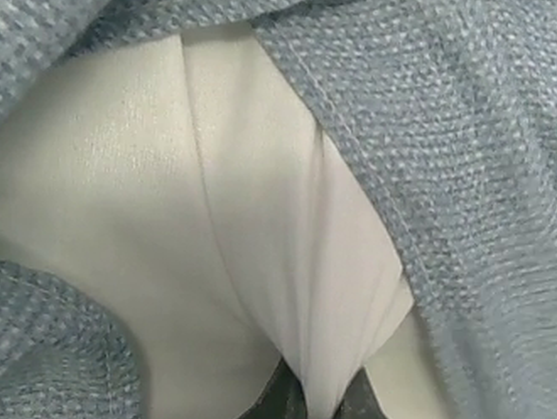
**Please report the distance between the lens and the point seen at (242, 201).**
Estimated at 12.6cm.

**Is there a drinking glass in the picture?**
No, there is no drinking glass in view.

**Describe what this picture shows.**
A dark gripper pinches smooth off-white fabric into folds, with coarse grey-blue woven fabric around it.

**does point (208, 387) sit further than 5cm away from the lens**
Yes

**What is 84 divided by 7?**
It is 12

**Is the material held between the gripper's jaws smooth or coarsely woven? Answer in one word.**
Smooth

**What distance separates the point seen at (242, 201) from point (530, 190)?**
5.9cm

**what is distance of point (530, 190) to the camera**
It's 13.2cm away.

